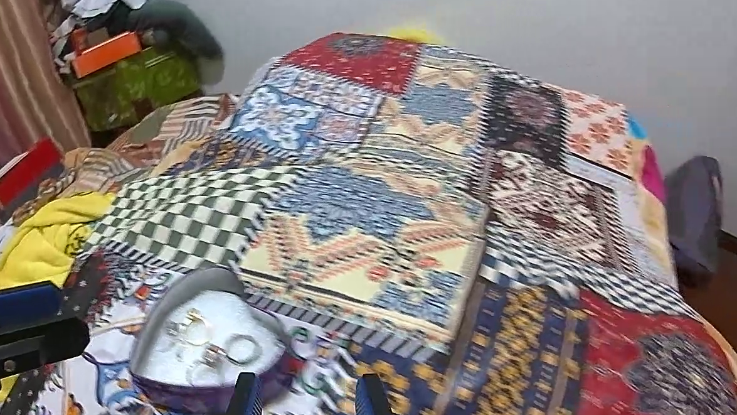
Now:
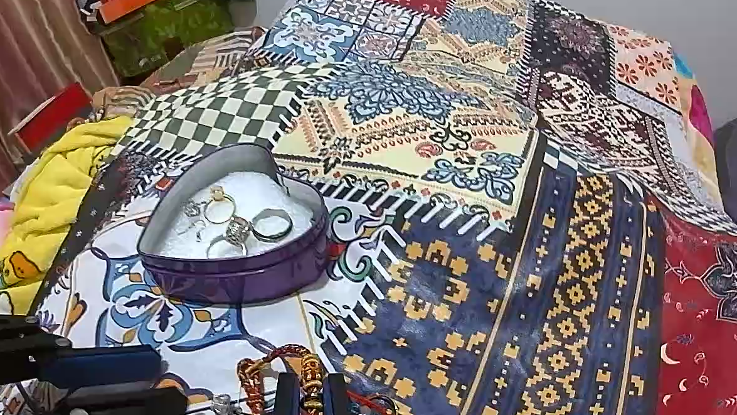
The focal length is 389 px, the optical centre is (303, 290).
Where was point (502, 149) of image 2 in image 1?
[443, 266]
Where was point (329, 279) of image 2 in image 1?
[290, 393]
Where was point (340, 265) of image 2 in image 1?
[299, 381]
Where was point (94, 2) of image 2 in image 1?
[68, 53]
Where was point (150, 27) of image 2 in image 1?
[121, 83]
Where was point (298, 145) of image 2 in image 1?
[262, 261]
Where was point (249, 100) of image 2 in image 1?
[218, 209]
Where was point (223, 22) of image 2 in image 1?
[191, 80]
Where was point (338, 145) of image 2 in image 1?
[298, 267]
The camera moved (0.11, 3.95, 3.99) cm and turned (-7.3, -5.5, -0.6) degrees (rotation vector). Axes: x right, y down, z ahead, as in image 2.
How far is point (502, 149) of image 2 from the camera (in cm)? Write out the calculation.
Same point in image 1: (443, 266)
Lens distortion: too large to triangulate
Depth by eye ≈ 20.5 cm
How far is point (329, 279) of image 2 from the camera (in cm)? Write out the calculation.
Same point in image 1: (290, 393)
Lens distortion: small
Corrected for the turn = (290, 393) rotated by (7.3, 5.5, 0.6) degrees = (326, 342)
Shift in y = 342 - 279 = 63 px
Pixels from centre = 342 - 290 = 52 px
Depth = (focal length * move down - pixels from centre * move ahead) / shift = (389 * 3.95 - 52 * 3.99) / 63 = (1536.55 - 207.48) / 63 = 1329.07 / 63 = 21.1 cm
